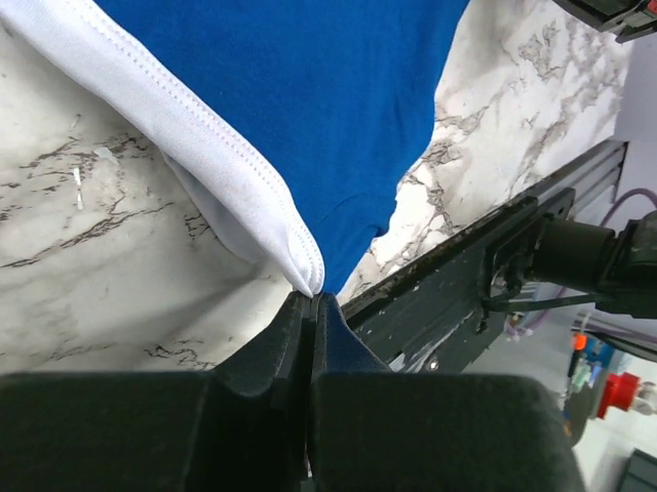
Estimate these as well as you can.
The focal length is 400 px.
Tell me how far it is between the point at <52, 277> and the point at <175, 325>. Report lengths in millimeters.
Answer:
They're about 44 mm apart.
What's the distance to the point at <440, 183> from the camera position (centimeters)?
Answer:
The point at <440, 183> sits about 25.2 cm away.
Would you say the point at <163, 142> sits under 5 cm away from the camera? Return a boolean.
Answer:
False
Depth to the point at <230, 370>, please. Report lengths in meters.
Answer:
Depth: 0.075 m.
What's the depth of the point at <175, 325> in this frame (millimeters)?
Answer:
147 mm or so.
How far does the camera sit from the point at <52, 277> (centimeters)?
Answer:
Around 11.4 cm.
